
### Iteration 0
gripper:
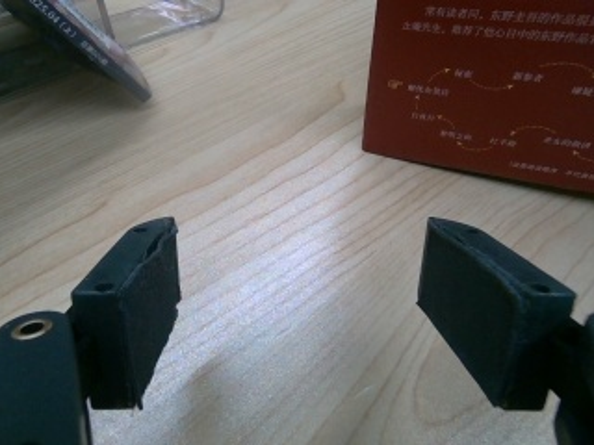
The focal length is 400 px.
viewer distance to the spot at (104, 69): 0.166 metres

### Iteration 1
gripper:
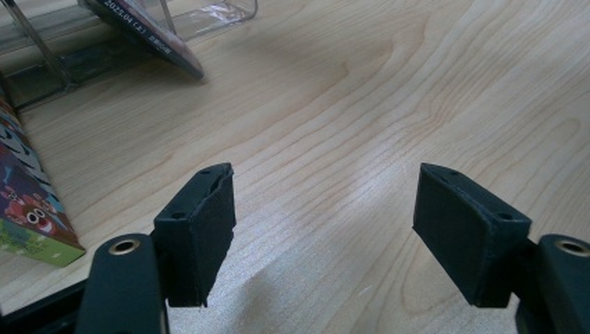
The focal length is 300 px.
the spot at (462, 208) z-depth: 0.074 metres
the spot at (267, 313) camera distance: 0.108 metres
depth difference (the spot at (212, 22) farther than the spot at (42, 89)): 0.061 metres

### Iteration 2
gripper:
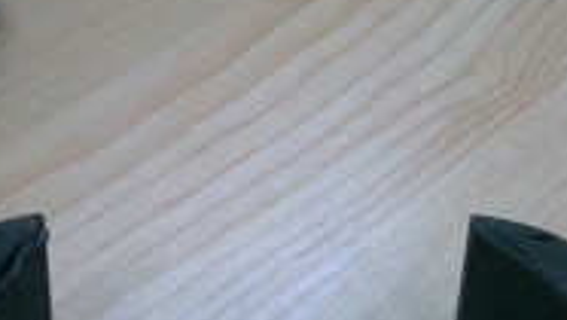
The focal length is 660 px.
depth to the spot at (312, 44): 0.192 metres
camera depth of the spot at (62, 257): 0.139 metres
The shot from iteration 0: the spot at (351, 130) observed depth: 0.191 metres
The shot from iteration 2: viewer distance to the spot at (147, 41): 0.194 metres
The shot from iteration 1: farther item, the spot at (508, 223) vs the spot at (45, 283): the spot at (45, 283)
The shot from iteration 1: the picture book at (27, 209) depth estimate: 0.109 metres
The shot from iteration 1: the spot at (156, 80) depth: 0.207 metres
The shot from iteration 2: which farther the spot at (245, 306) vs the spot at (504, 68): the spot at (504, 68)
